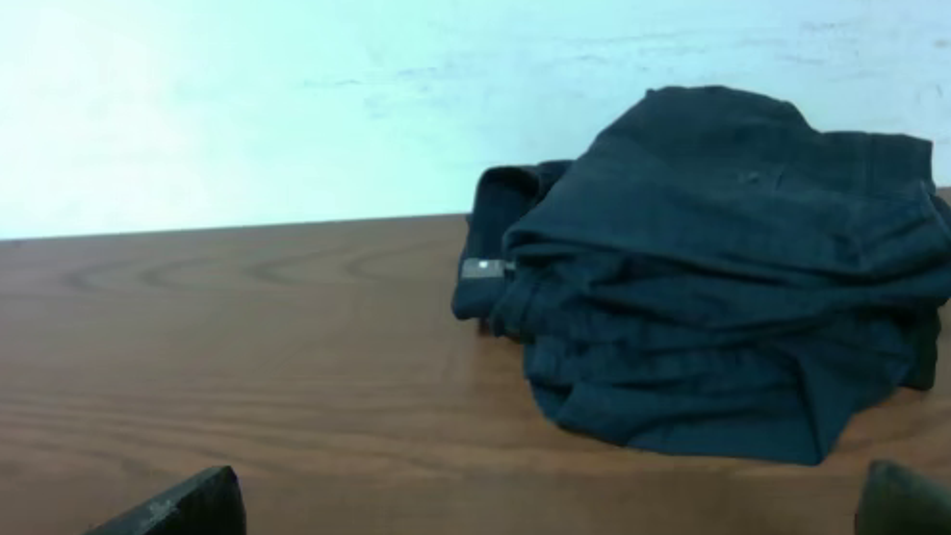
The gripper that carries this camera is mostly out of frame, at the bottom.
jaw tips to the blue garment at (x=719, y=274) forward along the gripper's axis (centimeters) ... 25
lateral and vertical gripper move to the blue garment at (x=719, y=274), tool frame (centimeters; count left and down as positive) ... [-10, 7]
